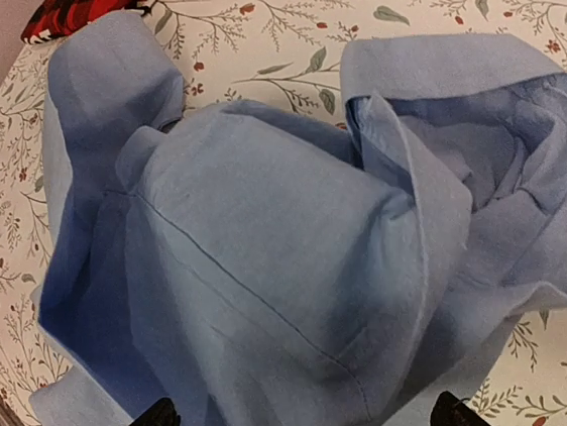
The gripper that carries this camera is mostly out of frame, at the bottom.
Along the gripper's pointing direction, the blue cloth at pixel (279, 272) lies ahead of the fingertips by 2.7 cm.
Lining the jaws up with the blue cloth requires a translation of 0.7 cm left and 3.5 cm up.
